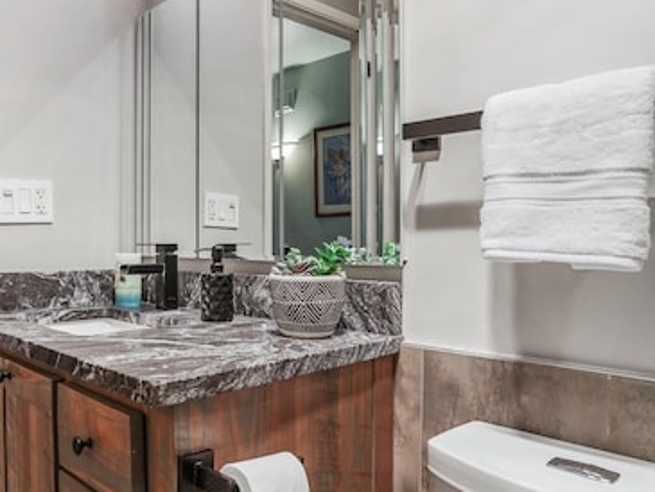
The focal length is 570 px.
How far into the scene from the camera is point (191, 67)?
5.18 ft

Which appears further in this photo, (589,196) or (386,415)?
(386,415)

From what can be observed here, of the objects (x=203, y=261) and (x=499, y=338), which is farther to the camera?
(x=203, y=261)

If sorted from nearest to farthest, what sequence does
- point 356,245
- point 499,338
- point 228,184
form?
point 499,338 < point 356,245 < point 228,184

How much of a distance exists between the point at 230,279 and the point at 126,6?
0.96 metres

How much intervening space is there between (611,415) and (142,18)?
1545mm

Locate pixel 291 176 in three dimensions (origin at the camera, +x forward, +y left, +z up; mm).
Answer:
(1328, 88, 158)

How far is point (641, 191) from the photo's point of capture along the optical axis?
779 mm

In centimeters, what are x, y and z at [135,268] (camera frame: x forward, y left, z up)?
(145, 51, -6)

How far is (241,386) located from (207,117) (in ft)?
3.17

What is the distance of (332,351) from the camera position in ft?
3.05

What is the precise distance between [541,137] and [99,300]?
47.6 inches

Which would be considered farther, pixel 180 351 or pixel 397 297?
pixel 397 297

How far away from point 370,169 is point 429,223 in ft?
0.59

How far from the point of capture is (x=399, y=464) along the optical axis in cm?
108

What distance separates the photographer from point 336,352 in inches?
36.9

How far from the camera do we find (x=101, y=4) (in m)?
1.60

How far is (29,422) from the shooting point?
977 millimetres

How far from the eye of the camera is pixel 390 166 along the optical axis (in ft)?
3.79

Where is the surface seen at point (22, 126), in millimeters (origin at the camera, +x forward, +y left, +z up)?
(1398, 796, 314)

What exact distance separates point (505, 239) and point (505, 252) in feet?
0.06

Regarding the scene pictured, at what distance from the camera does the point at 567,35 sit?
0.95 m

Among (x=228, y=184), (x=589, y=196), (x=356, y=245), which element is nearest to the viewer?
(x=589, y=196)
